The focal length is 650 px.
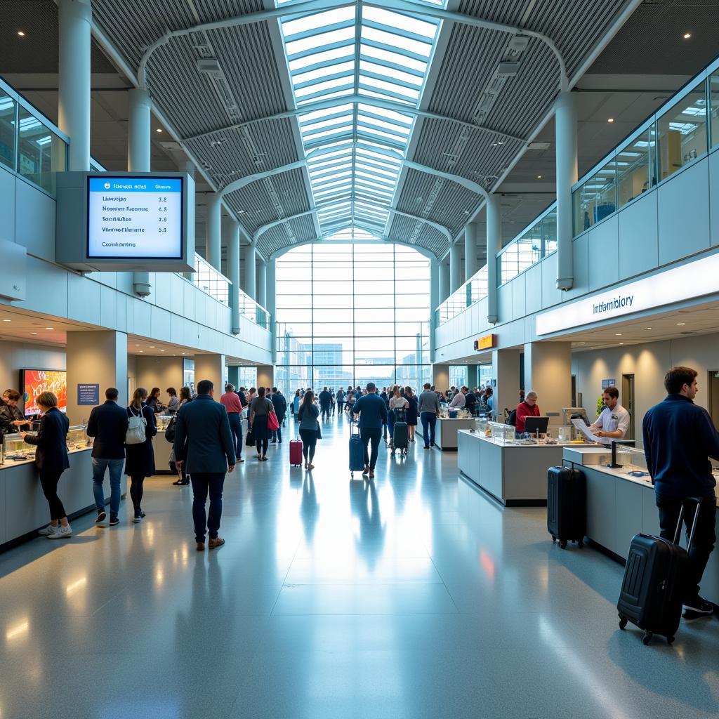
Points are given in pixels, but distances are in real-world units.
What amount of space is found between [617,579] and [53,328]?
1025 centimetres

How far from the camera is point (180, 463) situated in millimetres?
7258

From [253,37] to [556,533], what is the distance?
10826 mm

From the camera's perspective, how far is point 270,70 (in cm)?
1441

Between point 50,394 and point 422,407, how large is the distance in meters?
12.4

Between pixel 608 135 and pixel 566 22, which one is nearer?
pixel 566 22

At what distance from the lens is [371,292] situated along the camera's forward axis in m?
40.1

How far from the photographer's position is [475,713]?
11.2 ft

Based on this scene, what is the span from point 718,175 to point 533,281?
8.24 meters

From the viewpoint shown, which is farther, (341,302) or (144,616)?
(341,302)

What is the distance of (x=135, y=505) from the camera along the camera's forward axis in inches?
334

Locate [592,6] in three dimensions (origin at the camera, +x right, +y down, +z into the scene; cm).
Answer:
(380, -576, 1065)

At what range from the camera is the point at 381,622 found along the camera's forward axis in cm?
476

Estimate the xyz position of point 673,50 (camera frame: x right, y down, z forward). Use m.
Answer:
(5.75, -5.66, 11.92)

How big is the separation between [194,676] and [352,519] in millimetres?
4807

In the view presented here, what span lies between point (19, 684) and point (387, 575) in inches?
124

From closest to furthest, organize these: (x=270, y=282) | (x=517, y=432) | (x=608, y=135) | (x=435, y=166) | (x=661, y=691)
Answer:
(x=661, y=691) → (x=517, y=432) → (x=608, y=135) → (x=435, y=166) → (x=270, y=282)

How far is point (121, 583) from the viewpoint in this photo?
18.9 ft

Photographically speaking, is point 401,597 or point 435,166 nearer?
point 401,597

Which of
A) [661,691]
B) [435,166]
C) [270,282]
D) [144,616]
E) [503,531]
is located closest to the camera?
[661,691]

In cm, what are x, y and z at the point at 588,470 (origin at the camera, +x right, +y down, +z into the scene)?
(247, 120, 703)

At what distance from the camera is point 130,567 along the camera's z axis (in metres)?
6.30

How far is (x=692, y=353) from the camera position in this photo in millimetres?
14008
